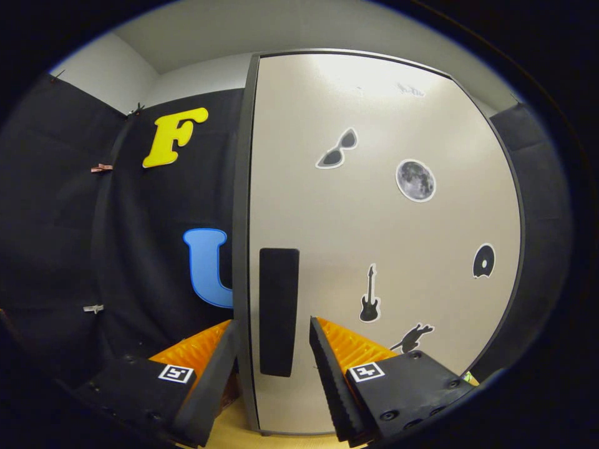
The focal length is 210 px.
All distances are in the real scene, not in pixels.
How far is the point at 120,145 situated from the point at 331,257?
99.4 centimetres

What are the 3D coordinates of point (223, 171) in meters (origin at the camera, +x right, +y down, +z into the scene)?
(-0.240, -0.195, 0.588)

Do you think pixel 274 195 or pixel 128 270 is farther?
pixel 128 270

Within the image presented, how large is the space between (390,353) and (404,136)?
0.209 m

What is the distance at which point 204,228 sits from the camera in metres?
0.556

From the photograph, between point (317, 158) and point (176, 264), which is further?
point (176, 264)

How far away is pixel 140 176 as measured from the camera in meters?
0.542

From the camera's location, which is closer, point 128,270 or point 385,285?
point 385,285

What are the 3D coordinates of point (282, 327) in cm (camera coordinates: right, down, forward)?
(-1.1, 9.4, 14.2)

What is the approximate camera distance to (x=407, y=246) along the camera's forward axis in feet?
0.527

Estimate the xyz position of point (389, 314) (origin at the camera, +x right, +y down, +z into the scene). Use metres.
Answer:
(0.087, 0.092, 0.155)

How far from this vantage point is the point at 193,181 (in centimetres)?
56.8

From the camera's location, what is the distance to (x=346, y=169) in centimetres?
17.3

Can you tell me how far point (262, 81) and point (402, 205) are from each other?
239 millimetres

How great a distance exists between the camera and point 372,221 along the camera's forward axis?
167 mm

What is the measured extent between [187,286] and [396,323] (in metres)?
0.595

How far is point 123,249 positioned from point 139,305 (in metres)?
0.250

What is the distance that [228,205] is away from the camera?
1.902 ft

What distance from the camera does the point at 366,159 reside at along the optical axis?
0.172m

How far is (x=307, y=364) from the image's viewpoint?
15.2cm

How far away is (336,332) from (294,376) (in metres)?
0.109
